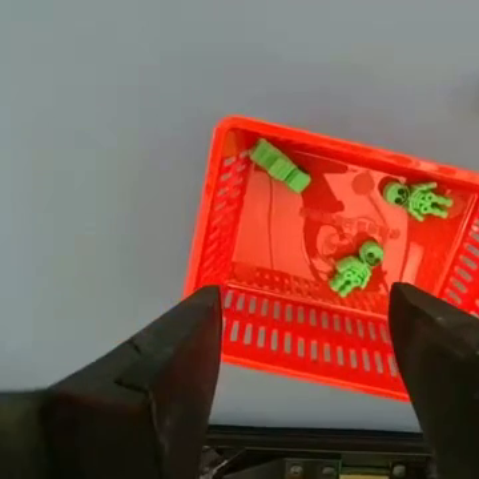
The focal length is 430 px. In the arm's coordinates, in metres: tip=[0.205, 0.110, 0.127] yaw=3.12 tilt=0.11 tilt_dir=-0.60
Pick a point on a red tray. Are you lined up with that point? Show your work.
Red tray: at (374, 272)
Spot straight below the gripper: (306, 203)
Offset right in the picture ≈ 0.039 m
Offset up in the picture ≈ -0.039 m
Picture right, in the arm's axes = (cos(yaw), sin(yaw)) = (cos(3.12), sin(3.12)) = (-1.000, 0.022)
Picture up, in the arm's axes = (-sin(yaw), cos(yaw)) = (-0.022, -1.000)
Move = offset right · picture right + offset up · picture up = 0.039 · (-1.000, 0.022) + (-0.039) · (-0.022, -1.000) = (-0.038, 0.040) m
Goal = tip + move = (0.205, 0.110) + (-0.038, 0.040) = (0.167, 0.150) m
Distance to move = √((-0.038)² + 0.040²) = 0.055 m
Lined up (within 0.02 m)? 0.055 ≥ 0.02, so no
